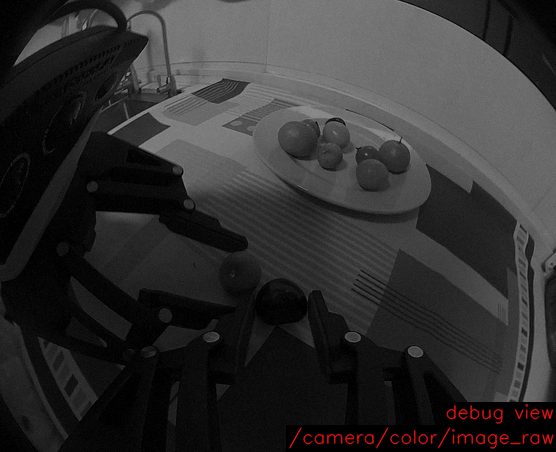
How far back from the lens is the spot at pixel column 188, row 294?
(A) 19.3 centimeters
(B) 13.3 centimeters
(B)
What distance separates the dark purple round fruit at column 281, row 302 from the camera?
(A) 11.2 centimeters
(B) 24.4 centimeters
(A)
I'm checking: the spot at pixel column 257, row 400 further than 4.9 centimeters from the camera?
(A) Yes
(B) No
(A)
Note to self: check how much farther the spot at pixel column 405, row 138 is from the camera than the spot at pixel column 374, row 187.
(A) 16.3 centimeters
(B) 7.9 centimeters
(B)
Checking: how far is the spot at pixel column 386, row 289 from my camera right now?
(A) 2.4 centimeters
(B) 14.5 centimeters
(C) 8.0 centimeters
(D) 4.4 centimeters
(B)
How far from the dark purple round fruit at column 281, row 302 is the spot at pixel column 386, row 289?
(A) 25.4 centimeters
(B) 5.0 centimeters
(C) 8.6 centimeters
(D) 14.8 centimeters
(C)
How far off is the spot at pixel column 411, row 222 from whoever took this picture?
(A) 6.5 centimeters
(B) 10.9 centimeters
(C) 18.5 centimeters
(C)
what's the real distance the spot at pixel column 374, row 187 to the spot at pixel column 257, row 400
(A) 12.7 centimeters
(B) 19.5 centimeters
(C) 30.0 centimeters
(B)
